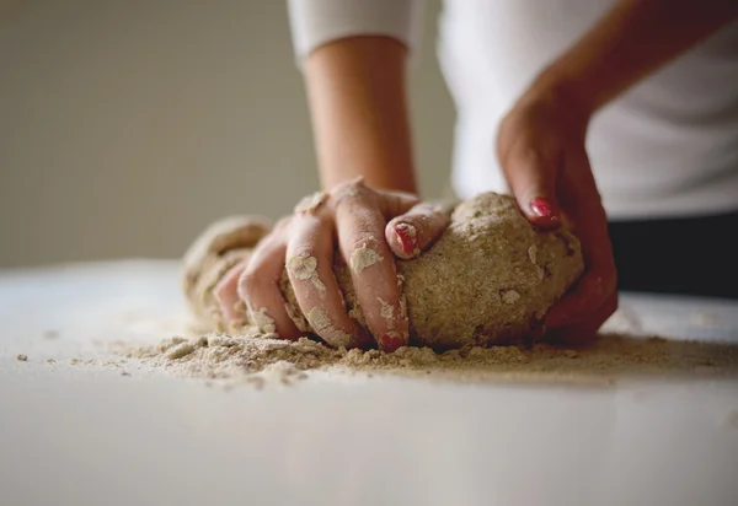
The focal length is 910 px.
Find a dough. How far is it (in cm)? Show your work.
Position in the image: (452, 278)
Endpoints: (186, 285), (581, 270)
Size in pixels = √((581 − 186)² + (285 − 270)²) = 395 px
True size ≈ 21.0 cm
Depth = focal length × true size / size in pixels = 910 × 21.0 / 395 = 48.4 cm
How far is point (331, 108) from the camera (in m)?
0.66
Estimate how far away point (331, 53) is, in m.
0.66
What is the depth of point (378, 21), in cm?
64.8
